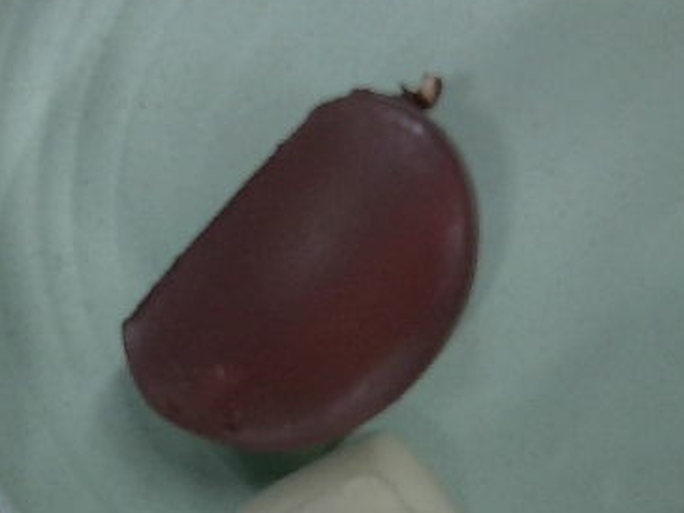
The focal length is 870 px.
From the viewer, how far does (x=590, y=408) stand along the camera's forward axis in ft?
0.56

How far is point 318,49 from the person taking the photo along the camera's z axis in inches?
6.09

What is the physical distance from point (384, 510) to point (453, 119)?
69 mm

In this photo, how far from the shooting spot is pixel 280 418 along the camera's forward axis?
13.1 cm

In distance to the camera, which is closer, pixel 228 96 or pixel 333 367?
pixel 333 367

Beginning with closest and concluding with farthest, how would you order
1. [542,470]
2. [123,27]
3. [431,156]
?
1. [431,156]
2. [123,27]
3. [542,470]

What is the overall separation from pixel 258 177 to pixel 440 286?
31mm

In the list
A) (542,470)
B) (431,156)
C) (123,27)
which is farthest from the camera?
(542,470)

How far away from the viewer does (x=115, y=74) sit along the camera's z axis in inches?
6.05

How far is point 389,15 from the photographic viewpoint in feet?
0.50

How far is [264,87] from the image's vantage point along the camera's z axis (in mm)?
156

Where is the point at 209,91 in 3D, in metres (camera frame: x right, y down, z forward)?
(-0.024, -0.030, 0.156)

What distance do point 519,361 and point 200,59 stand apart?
0.267 ft

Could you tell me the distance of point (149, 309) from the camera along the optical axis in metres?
0.13

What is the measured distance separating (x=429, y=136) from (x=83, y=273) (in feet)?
0.25

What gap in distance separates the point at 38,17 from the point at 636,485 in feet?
0.46

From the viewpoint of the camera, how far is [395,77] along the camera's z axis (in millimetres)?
156

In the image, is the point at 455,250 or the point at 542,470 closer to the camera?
the point at 455,250

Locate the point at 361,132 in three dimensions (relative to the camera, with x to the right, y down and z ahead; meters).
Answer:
(0.003, -0.017, 0.123)

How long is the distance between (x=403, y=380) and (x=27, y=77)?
82 mm

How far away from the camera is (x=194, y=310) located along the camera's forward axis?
0.13 meters

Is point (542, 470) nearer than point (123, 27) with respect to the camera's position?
No

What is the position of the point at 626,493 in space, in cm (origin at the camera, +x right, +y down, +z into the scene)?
(5.5, 4.6, 17.3)
